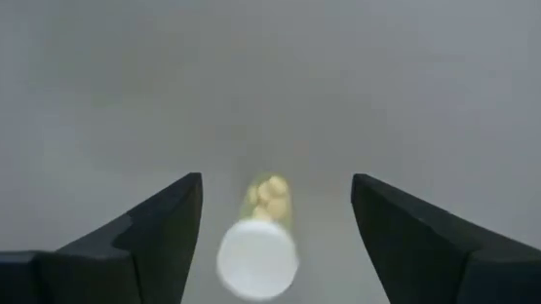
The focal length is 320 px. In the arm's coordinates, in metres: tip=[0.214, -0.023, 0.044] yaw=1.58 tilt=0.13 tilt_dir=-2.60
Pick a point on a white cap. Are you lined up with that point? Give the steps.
White cap: at (256, 256)
Spot straight below the gripper: (277, 150)
Gap right in the image ≈ -0.007 m
Gap up in the image ≈ -0.019 m
Image right, in the arm's axes = (cos(yaw), sin(yaw)) = (cos(1.58), sin(1.58)) = (-0.009, 1.000)
Image up, in the arm's axes = (-sin(yaw), cos(yaw)) = (-1.000, -0.009)
Move = gap right × image right + gap up × image up = -0.007 × (-0.009, 1.000) + (-0.019) × (-1.000, -0.009) = (0.019, -0.007) m
Target = tip + move = (0.214, -0.023) + (0.019, -0.007) = (0.233, -0.030) m
Distance to move = √(0.019² + (-0.007)²) = 0.02025 m
Lined up (within 0.02 m)? 0.02025 ≥ 0.02, so no
